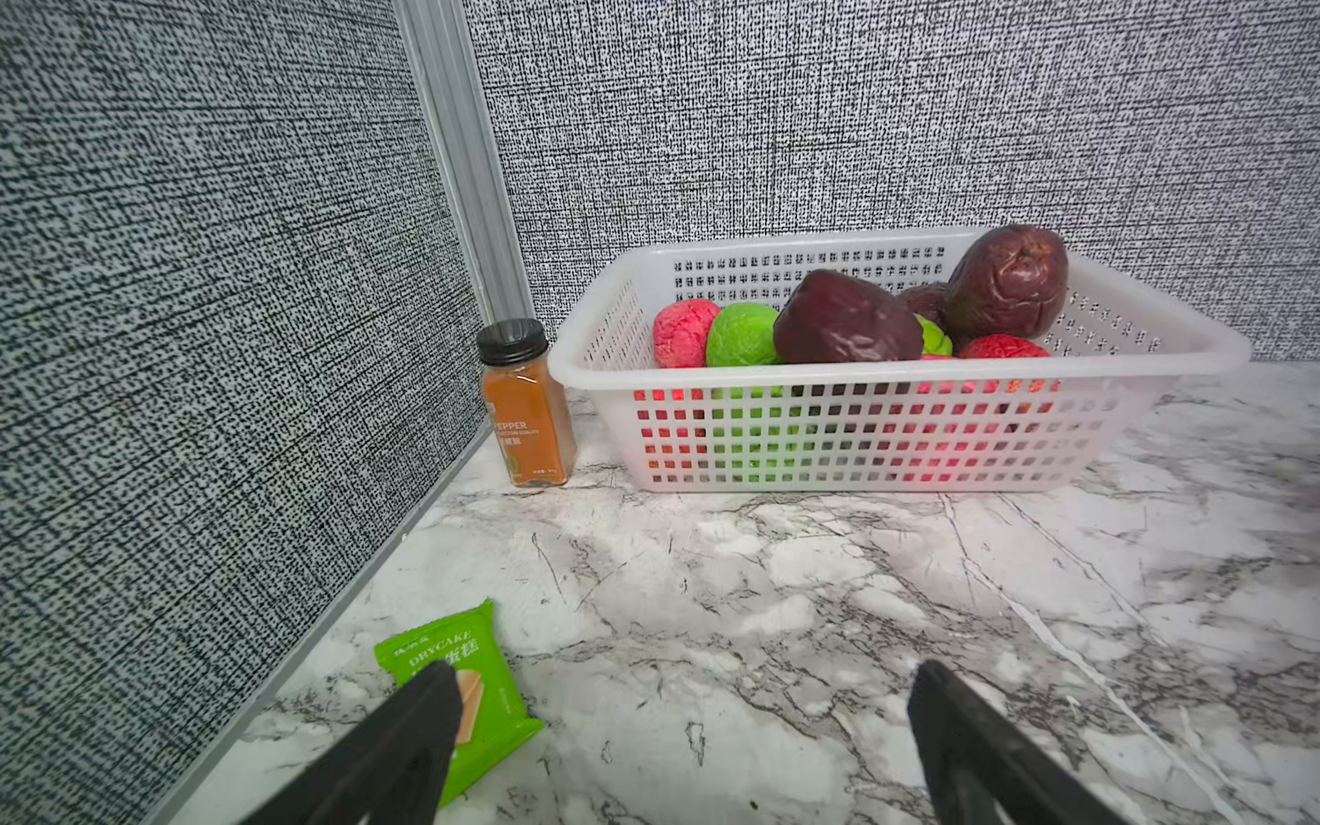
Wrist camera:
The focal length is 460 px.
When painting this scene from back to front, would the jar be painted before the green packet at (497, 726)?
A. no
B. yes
B
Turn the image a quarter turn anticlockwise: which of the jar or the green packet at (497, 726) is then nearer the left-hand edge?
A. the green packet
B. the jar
B
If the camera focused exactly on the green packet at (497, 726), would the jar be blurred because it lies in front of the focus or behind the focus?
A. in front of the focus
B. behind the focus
B
